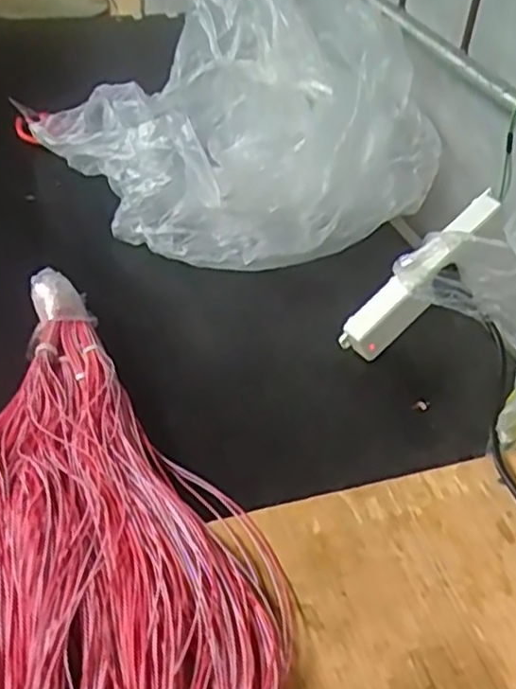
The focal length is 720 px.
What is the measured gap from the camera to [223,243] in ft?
2.64

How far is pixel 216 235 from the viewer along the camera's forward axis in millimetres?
812

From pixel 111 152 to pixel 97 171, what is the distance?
6.8 centimetres

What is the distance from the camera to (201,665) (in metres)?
0.40

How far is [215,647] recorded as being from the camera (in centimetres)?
41.0

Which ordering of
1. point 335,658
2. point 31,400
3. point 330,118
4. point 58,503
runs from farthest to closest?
point 330,118
point 31,400
point 58,503
point 335,658

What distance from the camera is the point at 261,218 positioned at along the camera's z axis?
30.31 inches

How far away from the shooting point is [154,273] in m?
0.79

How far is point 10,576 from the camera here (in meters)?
0.45

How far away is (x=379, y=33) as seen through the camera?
0.79 meters

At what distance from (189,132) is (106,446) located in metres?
0.36

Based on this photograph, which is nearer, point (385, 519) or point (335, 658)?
point (335, 658)

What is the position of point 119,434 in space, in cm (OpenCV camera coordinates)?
(-11.1, 7.3, 58.2)

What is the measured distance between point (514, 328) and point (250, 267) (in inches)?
11.42

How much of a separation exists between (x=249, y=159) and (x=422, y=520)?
0.46 m

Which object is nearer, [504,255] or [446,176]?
[504,255]

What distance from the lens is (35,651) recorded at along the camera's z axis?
1.323 feet

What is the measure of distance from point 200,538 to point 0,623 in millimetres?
131

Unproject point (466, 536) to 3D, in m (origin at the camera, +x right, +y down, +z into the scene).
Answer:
(0.146, 0.134, 0.498)

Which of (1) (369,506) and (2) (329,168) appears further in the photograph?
(2) (329,168)

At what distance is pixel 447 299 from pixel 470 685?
0.34 metres

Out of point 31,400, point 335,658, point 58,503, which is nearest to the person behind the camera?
point 335,658

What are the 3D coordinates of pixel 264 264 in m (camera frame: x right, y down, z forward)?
(0.007, -0.088, 0.800)
